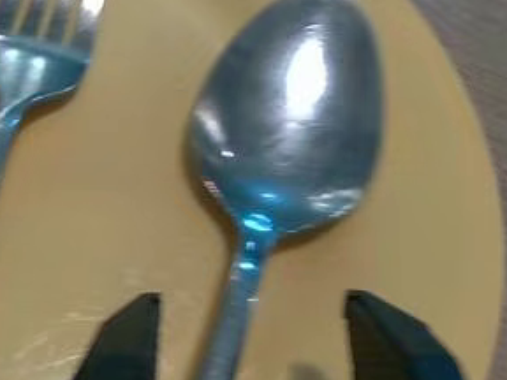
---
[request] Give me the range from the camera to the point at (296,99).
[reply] 5.3 inches.
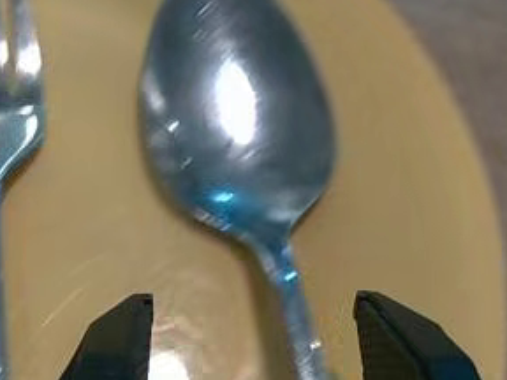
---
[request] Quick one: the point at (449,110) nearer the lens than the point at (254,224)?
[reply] No.
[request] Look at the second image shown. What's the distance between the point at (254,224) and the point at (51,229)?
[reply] 1.5 inches.
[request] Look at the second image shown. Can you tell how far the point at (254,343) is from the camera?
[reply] 5.0 inches.
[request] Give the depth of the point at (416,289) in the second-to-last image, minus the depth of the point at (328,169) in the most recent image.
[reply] -0.8 inches.
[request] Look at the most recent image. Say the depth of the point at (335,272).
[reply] 5.3 inches.
